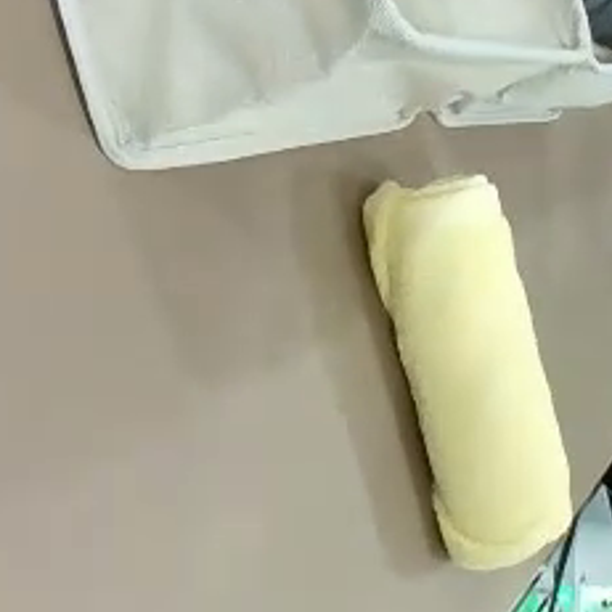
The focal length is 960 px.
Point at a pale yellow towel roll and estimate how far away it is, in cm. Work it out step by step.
Location: (441, 245)
Edge pixels: (426, 187), (519, 563)
Apparent size = sqrt((519 - 426)^2 + (563 - 187)^2) = 387 px
Actual size: about 20.6 cm
Depth = focal length * actual size / apparent size = 960 * 20.6 / 387 = 51.1 cm
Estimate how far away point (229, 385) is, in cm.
40.4
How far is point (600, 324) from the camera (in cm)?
87.1
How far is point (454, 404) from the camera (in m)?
0.51
